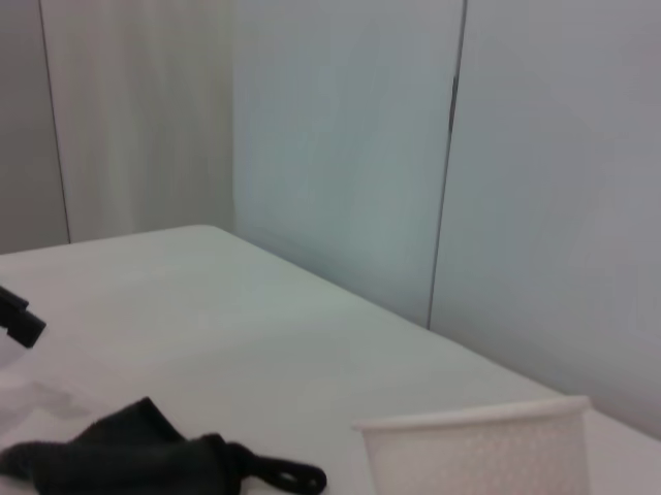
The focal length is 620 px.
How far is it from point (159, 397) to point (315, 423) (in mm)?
116

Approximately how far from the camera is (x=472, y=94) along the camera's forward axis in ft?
1.751

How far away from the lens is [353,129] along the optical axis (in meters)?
0.652

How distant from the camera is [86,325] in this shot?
56.1 cm

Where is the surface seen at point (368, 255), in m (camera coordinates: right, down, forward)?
(0.033, 0.006, 0.667)

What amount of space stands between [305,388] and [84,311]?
0.242 m

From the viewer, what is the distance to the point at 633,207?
1.465ft

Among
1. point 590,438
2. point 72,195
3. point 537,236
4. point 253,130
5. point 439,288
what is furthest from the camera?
point 72,195

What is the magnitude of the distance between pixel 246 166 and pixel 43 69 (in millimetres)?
1137

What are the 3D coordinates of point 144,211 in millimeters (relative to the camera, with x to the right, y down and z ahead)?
(-404, -80, 1316)

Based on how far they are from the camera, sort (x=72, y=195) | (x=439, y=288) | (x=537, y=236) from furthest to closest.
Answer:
1. (x=72, y=195)
2. (x=439, y=288)
3. (x=537, y=236)

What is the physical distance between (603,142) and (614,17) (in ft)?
0.282

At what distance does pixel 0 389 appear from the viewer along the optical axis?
454 mm

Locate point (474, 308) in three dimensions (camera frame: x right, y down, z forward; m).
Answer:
(0.125, 0.054, 0.570)

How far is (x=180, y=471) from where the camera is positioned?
0.354 m

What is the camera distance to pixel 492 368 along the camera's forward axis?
52.7 centimetres

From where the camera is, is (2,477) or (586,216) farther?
(586,216)

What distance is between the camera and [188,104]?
1.105 metres

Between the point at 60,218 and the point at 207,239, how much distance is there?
1165mm

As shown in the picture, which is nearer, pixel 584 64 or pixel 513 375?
pixel 584 64

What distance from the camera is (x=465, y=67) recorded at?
0.536 meters

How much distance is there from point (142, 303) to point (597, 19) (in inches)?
18.15

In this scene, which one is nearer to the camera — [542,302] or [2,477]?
[2,477]
